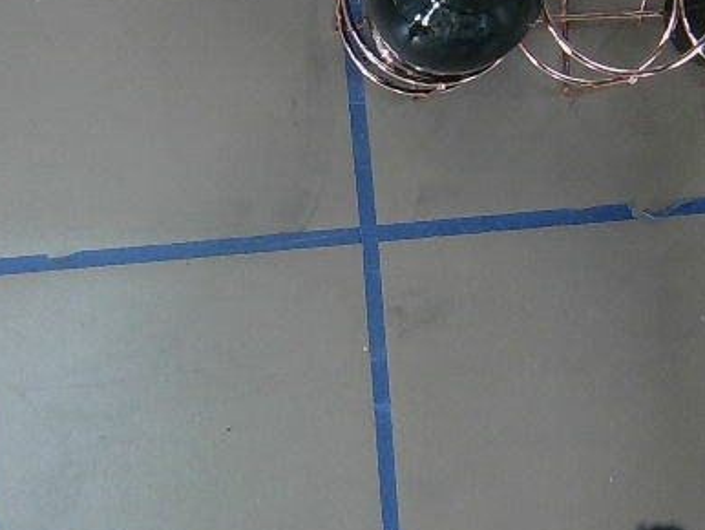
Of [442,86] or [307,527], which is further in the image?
[307,527]

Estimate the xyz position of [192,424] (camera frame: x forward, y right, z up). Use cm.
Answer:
(50.5, -9.6, -9.6)

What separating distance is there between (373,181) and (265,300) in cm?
9.4

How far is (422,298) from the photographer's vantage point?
0.500 metres

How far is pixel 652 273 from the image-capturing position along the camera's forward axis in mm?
502

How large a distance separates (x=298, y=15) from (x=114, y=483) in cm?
29.8

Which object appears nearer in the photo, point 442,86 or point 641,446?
point 442,86

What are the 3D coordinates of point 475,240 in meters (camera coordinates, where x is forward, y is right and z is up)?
(0.497, 0.072, 0.015)

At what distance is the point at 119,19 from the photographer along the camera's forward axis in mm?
475

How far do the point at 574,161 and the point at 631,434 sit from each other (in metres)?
0.165

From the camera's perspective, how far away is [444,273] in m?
0.499

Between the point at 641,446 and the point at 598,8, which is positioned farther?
the point at 641,446

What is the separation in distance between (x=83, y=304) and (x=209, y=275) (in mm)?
77

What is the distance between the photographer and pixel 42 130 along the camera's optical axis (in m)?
0.481

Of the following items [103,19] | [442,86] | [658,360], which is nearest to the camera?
[442,86]

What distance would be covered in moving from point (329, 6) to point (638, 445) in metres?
0.316

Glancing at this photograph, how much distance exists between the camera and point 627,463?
0.516 meters

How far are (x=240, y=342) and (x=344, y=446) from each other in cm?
8.8

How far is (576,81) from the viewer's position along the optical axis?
45.3 centimetres

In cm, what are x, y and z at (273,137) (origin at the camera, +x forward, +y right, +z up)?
(48.6, -4.6, 7.4)

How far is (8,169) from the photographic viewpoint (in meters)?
0.484

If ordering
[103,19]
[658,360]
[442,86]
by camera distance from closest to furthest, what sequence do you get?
1. [442,86]
2. [103,19]
3. [658,360]

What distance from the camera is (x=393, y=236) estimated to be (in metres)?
0.495
